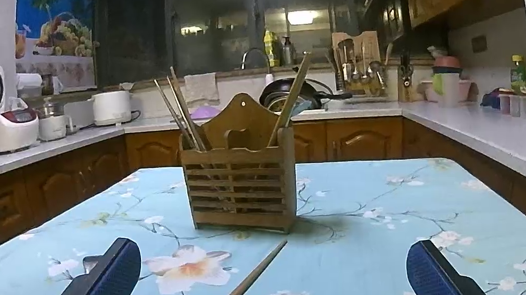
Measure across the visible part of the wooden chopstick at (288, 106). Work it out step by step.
True size: about 12.8 cm
Edge pixels: (272, 145), (310, 54)
Size in the image = sqrt((310 - 272)^2 + (145 - 54)^2) = 99 px
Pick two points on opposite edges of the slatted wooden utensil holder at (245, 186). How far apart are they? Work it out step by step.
True size: about 18.7 cm
Edge pixels: (236, 96), (240, 226)
Size in the image = sqrt((240 - 236)^2 + (226 - 96)^2) = 130 px
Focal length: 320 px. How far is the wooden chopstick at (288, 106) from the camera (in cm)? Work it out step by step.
Depth = focal length * true size / size in the image = 320 * 12.8 / 99 = 41.4 cm
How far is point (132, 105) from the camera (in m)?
2.152
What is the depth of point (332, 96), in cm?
149.5
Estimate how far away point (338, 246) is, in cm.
35.9
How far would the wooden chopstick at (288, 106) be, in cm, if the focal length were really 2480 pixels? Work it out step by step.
Depth = focal length * true size / size in the image = 2480 * 12.8 / 99 = 320.6 cm
